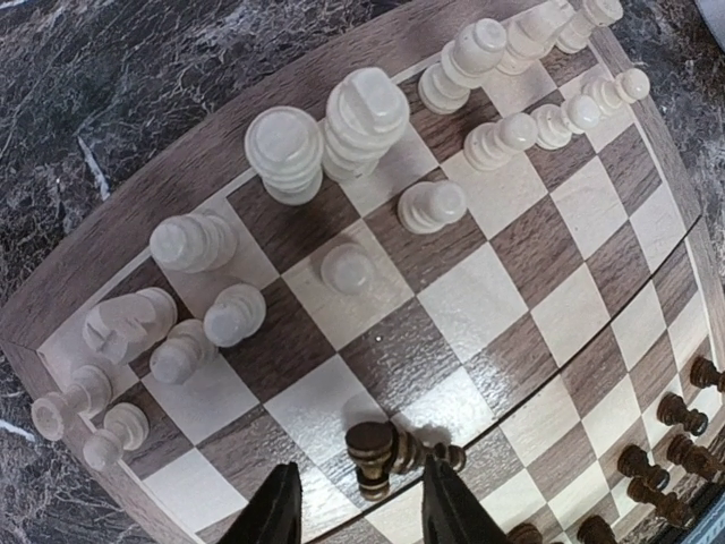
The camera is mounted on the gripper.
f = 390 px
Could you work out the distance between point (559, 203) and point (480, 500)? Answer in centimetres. approx. 11.9 cm
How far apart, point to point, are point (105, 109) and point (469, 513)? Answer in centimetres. approx. 18.1 cm
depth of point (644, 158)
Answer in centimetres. approx. 12.9 cm
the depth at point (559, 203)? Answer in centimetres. approx. 12.5 cm
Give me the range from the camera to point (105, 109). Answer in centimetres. approx. 12.8 cm
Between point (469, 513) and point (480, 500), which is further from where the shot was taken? point (480, 500)
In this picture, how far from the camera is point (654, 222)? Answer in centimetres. approx. 13.1 cm
